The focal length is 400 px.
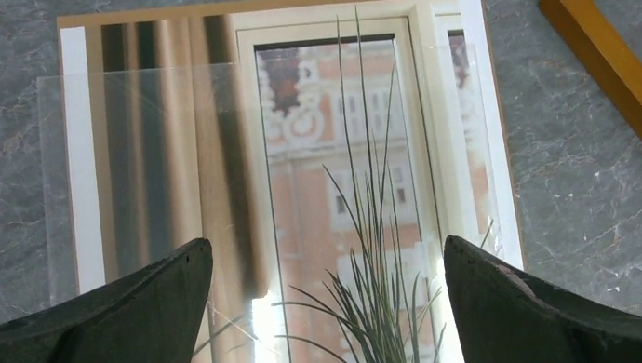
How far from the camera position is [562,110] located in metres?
0.294

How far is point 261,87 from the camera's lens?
0.282 m

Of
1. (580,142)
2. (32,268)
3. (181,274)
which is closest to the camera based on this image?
(181,274)

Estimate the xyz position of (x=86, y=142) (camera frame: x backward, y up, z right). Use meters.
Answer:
(-0.275, 0.026, -0.158)

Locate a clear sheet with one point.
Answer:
[153,156]

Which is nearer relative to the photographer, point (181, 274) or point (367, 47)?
point (181, 274)

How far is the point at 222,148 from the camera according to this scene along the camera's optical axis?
27.7 centimetres

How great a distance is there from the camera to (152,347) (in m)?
0.098

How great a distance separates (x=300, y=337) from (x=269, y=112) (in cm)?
15.4

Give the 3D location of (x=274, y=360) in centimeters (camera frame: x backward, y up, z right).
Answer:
(-26.2, -11.8, -3.1)

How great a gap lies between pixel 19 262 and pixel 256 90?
194 millimetres

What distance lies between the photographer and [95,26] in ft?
0.931

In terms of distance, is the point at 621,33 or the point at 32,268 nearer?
the point at 32,268

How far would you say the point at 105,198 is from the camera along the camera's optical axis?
27.1 cm

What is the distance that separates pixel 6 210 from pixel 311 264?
0.205 meters

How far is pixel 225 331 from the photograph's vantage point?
0.862 ft

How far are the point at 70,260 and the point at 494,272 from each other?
0.269 m

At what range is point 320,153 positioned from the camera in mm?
279
